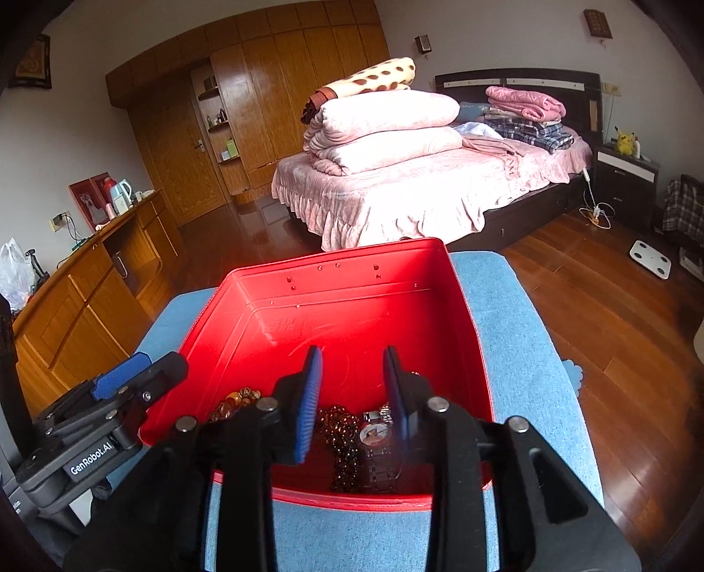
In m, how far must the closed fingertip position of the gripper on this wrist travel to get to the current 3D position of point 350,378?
0.12

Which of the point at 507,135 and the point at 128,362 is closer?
the point at 128,362

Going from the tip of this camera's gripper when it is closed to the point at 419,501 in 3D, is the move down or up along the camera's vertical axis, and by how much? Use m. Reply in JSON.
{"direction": "down", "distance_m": 0.070}

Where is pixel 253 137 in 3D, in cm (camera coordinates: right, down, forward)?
(-118.7, -180.5, 270.8)

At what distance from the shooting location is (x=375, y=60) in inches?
105.32

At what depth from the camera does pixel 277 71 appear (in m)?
2.37

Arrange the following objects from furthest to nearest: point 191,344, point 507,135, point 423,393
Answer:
1. point 507,135
2. point 191,344
3. point 423,393

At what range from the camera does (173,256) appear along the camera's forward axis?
188.6cm

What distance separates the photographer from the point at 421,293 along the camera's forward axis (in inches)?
11.76

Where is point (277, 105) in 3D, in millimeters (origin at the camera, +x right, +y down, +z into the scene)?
(-903, -2199, 2610)

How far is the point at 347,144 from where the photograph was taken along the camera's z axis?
0.96 m

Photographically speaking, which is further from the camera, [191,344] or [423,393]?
[191,344]

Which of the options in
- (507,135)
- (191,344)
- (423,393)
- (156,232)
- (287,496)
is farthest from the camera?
(156,232)

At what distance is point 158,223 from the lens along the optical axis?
1.74m

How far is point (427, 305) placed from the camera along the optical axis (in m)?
0.28

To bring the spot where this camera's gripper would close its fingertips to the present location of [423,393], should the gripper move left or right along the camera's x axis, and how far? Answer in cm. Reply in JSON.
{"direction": "right", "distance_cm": 2.3}

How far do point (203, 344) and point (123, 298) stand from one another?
4.014 ft

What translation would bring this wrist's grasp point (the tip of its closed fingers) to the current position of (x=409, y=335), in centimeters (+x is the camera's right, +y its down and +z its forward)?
(5.5, 0.9, 13.3)

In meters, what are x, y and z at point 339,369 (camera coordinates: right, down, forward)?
(-0.013, 0.076, 0.247)

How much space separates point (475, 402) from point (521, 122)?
1643 millimetres

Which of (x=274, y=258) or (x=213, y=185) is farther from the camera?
(x=213, y=185)

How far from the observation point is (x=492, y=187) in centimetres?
95.3

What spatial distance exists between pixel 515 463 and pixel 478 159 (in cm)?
118.2

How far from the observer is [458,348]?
0.732 feet

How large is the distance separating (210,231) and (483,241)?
269.8 centimetres

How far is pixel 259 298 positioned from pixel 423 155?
102.3cm

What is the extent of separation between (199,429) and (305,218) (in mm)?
1420
